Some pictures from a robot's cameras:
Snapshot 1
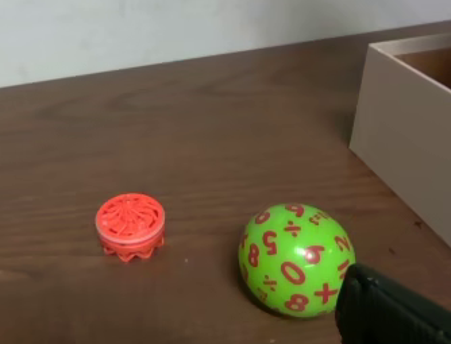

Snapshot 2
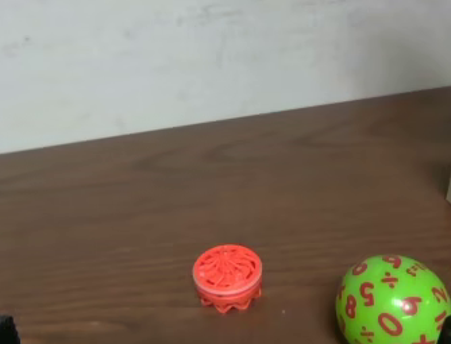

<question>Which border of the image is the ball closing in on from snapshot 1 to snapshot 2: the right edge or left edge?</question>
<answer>Right edge.</answer>
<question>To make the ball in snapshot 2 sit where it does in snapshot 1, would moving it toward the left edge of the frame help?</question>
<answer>Yes.</answer>
